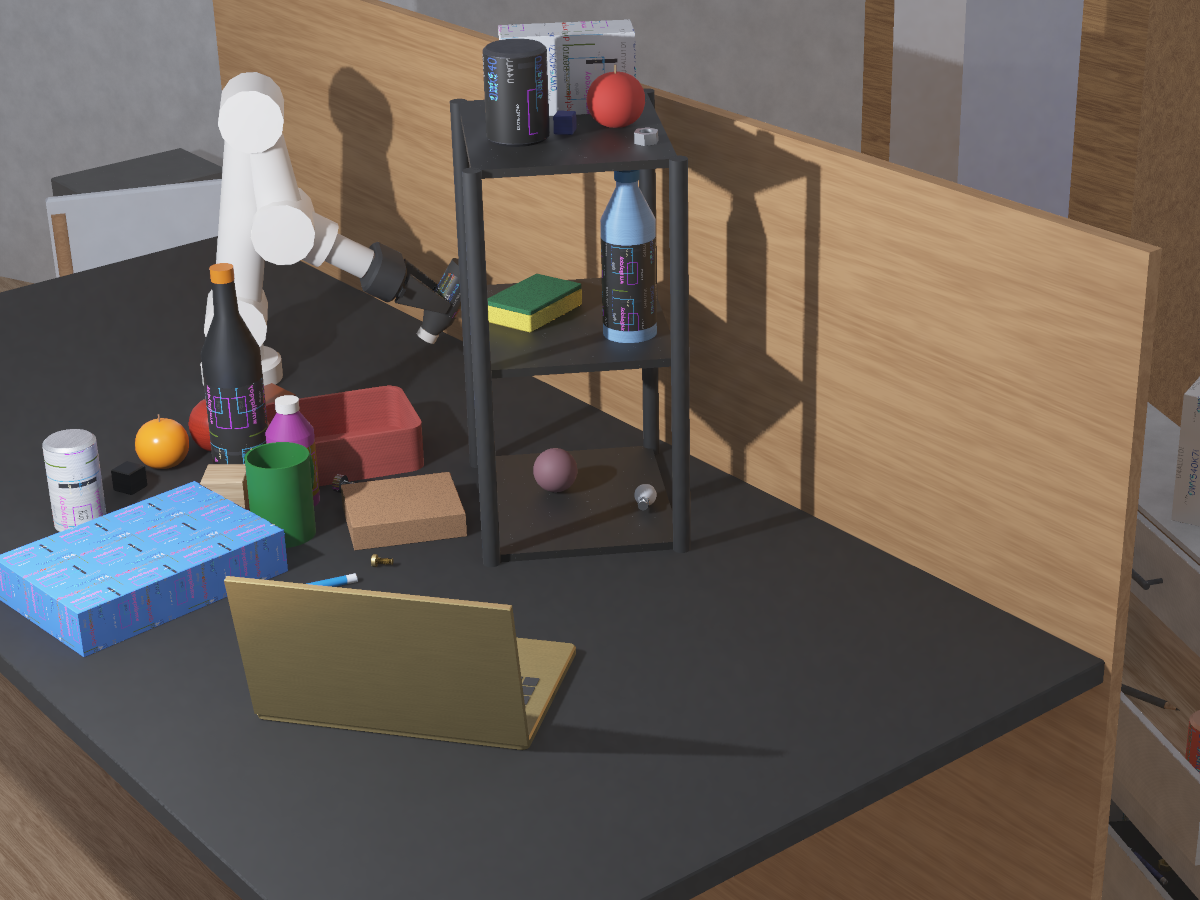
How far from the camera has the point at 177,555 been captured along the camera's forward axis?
8.349ft

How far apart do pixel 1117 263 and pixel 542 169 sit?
64.5 centimetres

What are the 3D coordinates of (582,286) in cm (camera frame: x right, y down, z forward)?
(-2.2, -21.0, 276.2)

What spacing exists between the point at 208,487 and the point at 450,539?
1.047ft

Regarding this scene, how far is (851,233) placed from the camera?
251.7 centimetres

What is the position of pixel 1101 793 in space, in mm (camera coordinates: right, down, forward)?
(572, 392, 2458)

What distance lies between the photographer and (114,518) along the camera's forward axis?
2.636m

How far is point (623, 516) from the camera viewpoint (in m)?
2.712

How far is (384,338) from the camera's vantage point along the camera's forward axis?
3292 millimetres

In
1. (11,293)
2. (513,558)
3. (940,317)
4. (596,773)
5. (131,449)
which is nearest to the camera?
(596,773)

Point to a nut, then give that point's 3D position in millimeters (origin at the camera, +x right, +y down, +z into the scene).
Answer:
(646, 136), at (53, -361, 2478)

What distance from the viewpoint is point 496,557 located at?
2.618 metres

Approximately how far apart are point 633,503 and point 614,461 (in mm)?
127

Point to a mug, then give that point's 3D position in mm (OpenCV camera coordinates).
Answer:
[283,488], at (-389, 47, 2645)

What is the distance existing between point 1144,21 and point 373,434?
1.922 m

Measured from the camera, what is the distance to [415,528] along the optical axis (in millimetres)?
2674

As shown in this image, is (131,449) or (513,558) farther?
(131,449)

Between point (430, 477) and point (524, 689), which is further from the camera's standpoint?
point (430, 477)

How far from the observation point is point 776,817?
84.12 inches
